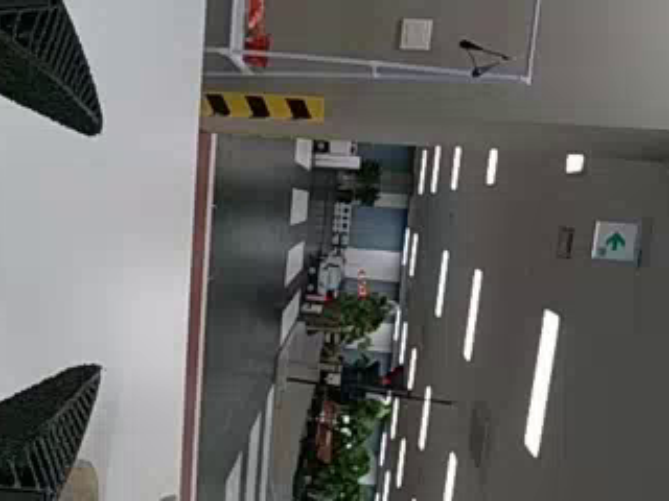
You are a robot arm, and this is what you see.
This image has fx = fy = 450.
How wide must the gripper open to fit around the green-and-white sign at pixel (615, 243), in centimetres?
23.1 centimetres.

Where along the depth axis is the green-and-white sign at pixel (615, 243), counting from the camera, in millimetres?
2667 millimetres.

